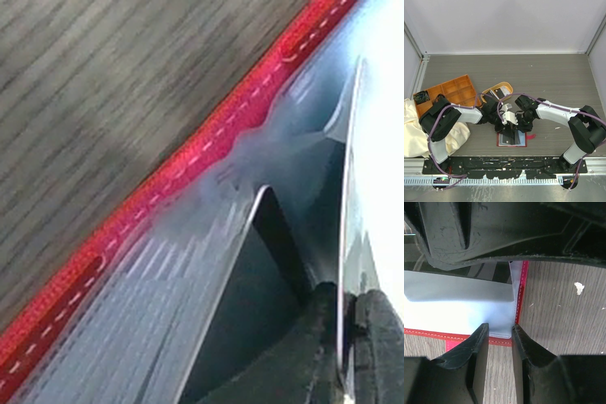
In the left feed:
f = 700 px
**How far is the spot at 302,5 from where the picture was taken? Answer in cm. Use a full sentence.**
From the viewpoint of this photo, the spot at 302,5 is 11.8 cm away.

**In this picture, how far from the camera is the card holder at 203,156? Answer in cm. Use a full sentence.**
The card holder at 203,156 has a depth from the camera of 11.3 cm.

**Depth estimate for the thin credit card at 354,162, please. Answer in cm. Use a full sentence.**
In camera coordinates, the thin credit card at 354,162 has a depth of 13.6 cm.

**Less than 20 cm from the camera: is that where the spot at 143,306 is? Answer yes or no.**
Yes.

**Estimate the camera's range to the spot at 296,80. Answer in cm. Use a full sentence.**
The distance from the camera to the spot at 296,80 comes out to 12.0 cm.

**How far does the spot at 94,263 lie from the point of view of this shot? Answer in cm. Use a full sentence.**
The range from the camera to the spot at 94,263 is 10.8 cm.

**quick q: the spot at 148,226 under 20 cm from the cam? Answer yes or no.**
Yes.

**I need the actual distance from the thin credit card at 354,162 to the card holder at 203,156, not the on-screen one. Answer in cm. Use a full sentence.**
Measured in 3D, the distance from the thin credit card at 354,162 to the card holder at 203,156 is 3.8 cm.

